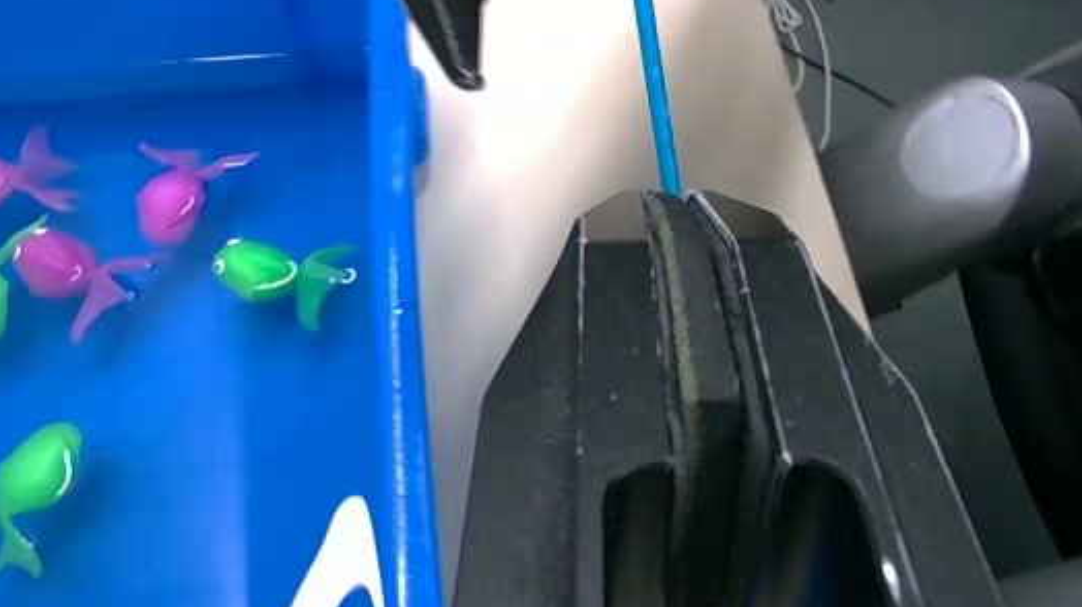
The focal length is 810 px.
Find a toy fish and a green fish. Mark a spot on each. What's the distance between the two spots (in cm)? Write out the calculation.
Toy fish: at (56, 265), depth ~ 21.7 cm
Green fish: at (34, 475), depth ~ 19.6 cm
Gap across the image ~ 5.2 cm
Depth gap = 21.7 - 19.6 = 2.1 cm
Straight-line distance = sqrt(gap across the image**2 + depth gap**2) = sqrt(5.2**2 + 2.1**2) = 5.6 cm
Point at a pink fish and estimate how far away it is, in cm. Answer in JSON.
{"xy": [172, 201], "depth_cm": 23.0}
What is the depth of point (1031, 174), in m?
0.39
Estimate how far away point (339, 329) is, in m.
0.23
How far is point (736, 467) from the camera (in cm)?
6.2
